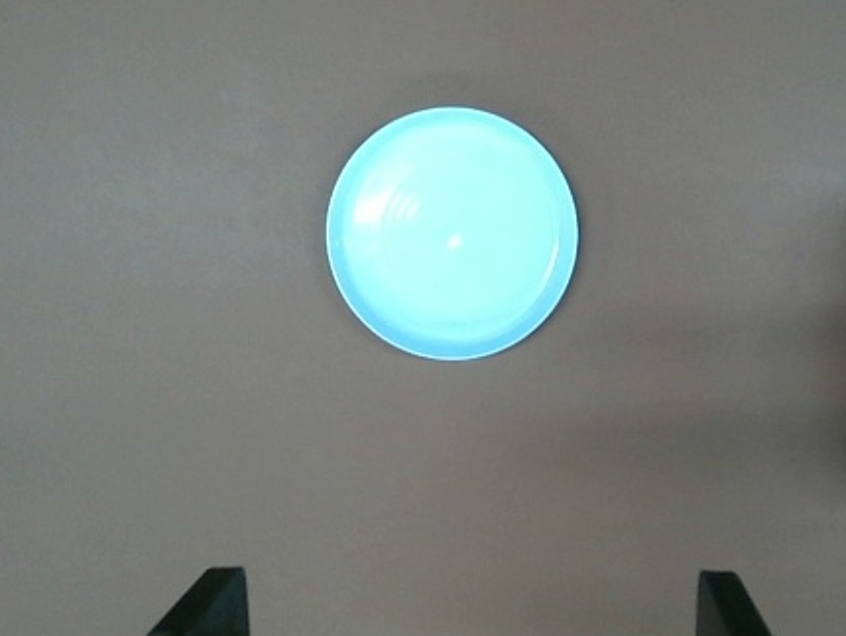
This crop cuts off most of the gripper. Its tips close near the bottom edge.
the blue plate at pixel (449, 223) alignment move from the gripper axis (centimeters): 4 to the left, 10 up
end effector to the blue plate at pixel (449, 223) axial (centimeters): 42
